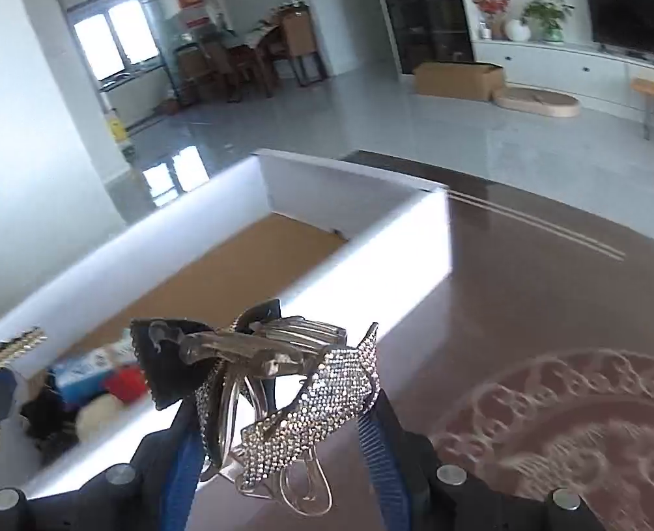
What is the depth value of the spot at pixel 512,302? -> 35.5 centimetres.
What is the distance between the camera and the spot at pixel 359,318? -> 34.3 centimetres.
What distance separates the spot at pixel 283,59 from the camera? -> 401.0 centimetres.
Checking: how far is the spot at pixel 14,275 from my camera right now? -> 163.9 centimetres.
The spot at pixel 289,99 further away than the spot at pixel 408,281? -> Yes.
